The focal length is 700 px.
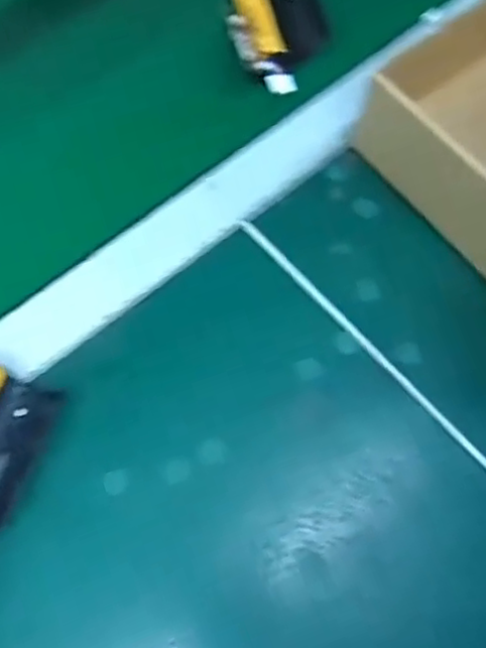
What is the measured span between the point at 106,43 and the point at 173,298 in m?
0.22

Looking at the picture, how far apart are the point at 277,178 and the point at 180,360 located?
5.69 inches

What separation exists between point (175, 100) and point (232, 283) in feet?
0.57

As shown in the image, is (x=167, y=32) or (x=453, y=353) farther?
(x=167, y=32)

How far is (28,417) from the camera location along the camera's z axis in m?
0.40

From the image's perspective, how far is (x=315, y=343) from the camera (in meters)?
0.43

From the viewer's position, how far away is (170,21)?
1.717ft

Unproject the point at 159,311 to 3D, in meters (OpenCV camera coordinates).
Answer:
(-0.051, -0.008, 0.432)

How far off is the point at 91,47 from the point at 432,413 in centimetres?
36.3

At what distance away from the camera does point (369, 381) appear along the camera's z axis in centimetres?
42.2

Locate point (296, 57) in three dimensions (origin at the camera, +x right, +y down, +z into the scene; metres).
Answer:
(0.038, -0.188, 0.485)

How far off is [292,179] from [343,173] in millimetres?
36

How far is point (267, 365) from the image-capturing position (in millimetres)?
423

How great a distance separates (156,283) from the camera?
0.44 metres

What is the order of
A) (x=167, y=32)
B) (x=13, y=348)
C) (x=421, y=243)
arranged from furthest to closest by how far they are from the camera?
(x=167, y=32), (x=421, y=243), (x=13, y=348)

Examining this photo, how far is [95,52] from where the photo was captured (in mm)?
522

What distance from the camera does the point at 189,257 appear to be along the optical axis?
1.472 feet

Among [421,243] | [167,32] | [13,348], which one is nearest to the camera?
[13,348]

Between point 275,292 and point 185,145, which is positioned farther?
point 185,145

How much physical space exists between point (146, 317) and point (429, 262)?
0.18 m

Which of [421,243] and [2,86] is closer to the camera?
[421,243]

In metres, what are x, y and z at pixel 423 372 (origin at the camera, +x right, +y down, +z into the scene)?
(0.111, 0.029, 0.439)

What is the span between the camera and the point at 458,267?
1.486 ft
